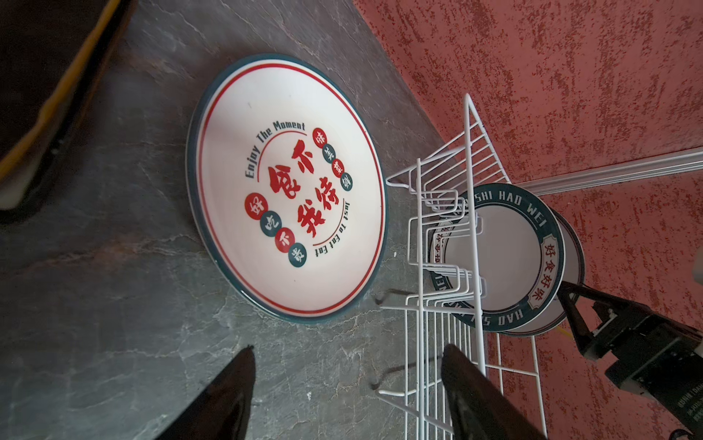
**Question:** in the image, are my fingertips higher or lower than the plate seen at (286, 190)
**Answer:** In the image, the fingertips appear lower than the plate seen at (286, 190).

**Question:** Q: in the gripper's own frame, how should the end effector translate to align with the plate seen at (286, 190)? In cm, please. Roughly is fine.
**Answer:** Move 5 cm left and 2 cm up to align with the plate seen at (286, 190).

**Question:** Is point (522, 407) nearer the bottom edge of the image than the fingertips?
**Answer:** Yes.

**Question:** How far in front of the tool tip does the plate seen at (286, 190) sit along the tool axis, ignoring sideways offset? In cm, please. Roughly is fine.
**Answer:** It's 13 cm.

